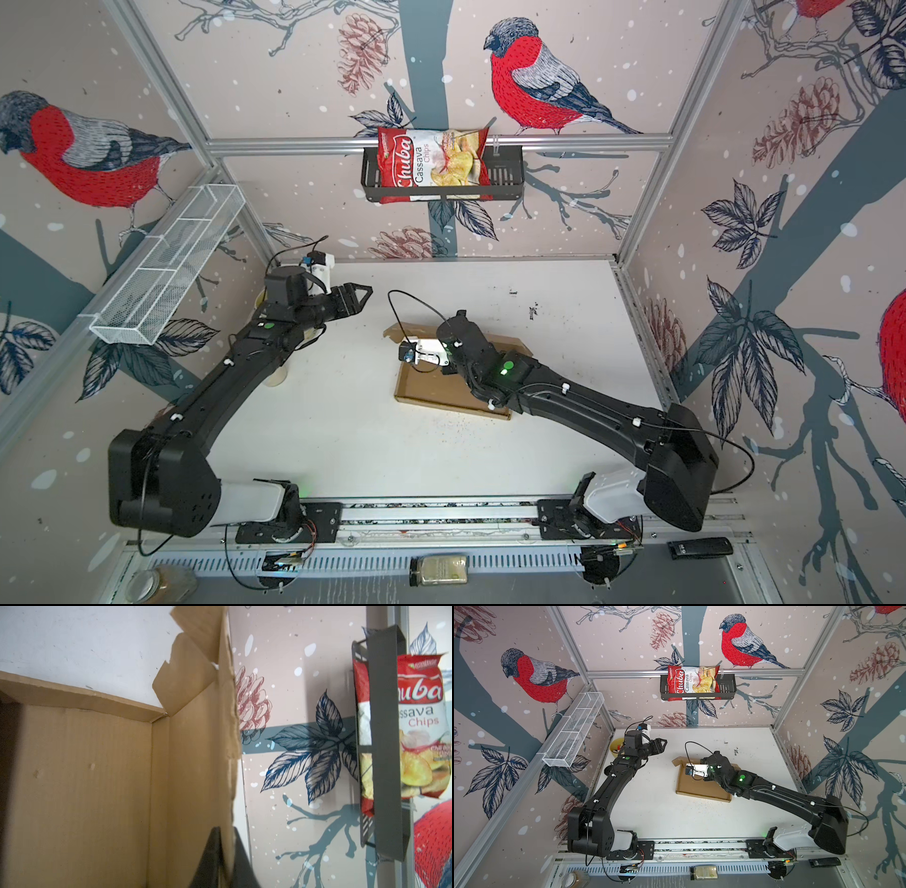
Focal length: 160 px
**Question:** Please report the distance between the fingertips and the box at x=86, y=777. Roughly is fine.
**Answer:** 18 centimeters.

